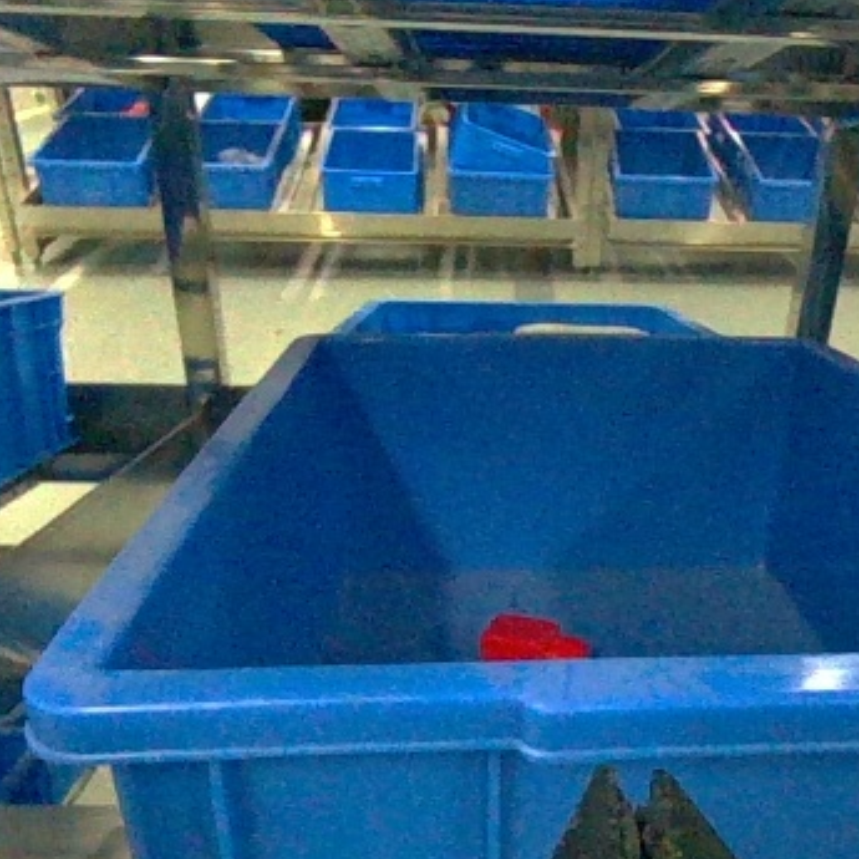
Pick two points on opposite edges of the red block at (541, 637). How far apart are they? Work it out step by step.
True span ~ 5.4 cm
Endpoints: (481, 637), (576, 637)
Apparent span = 576 - 481 = 95 px
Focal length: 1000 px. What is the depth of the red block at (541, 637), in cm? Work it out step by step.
Depth = focal length * true span / apparent span = 1000 * 5.4 / 95 = 56.8 cm
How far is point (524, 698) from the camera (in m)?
0.230
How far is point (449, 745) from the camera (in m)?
0.232
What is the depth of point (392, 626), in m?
0.644
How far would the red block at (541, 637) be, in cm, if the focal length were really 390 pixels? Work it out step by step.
Depth = focal length * true span / apparent span = 390 * 5.4 / 95 = 22.2 cm
